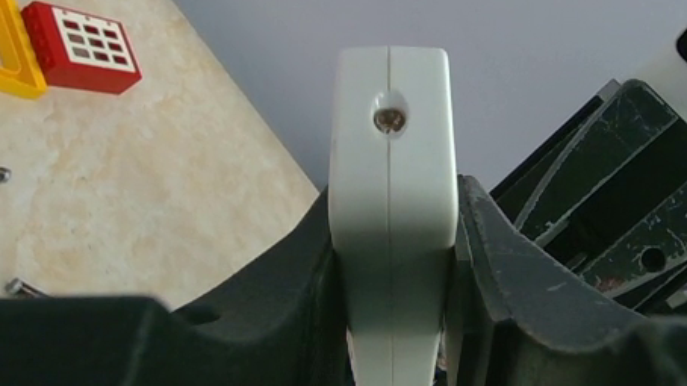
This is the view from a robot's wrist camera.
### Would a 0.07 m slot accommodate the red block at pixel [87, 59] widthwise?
No.

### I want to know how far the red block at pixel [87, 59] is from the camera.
56.3 cm.

